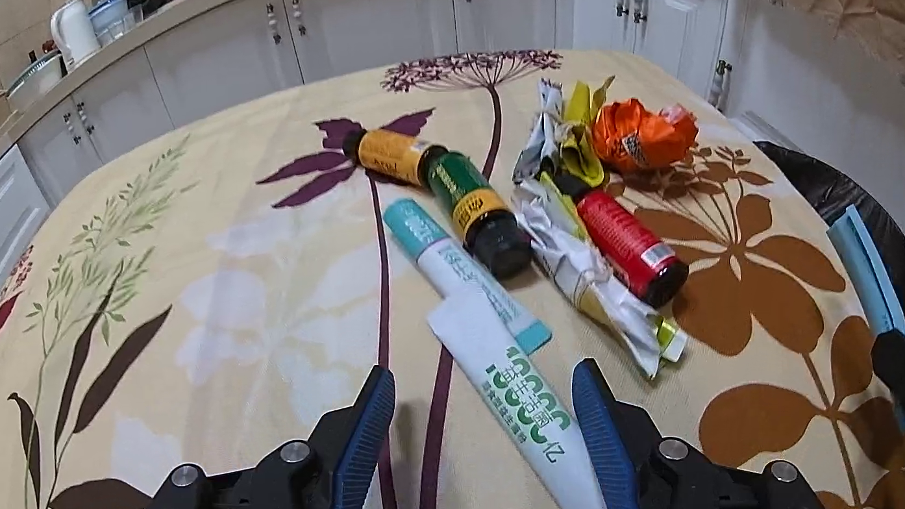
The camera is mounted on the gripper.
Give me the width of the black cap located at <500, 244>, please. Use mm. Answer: 21
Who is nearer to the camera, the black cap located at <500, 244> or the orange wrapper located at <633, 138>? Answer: black cap
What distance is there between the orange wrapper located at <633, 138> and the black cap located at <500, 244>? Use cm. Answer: 9.3
